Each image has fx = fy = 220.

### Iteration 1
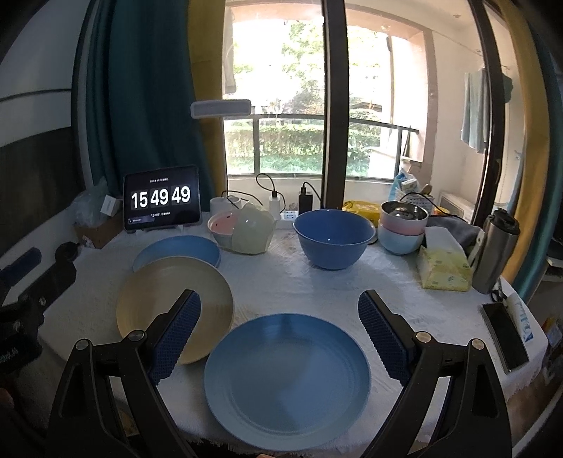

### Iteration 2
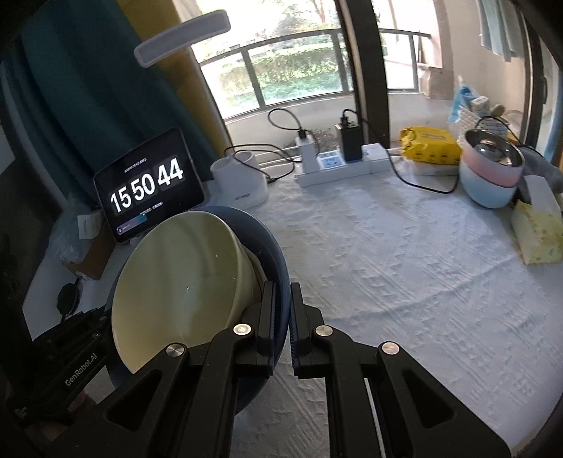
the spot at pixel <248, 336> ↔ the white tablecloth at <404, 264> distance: 232 mm
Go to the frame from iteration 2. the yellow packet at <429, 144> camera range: 290 mm
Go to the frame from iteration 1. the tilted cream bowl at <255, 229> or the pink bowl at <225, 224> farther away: The pink bowl
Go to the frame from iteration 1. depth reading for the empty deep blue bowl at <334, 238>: 487 mm
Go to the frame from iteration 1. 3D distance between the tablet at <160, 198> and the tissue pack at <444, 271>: 721 mm
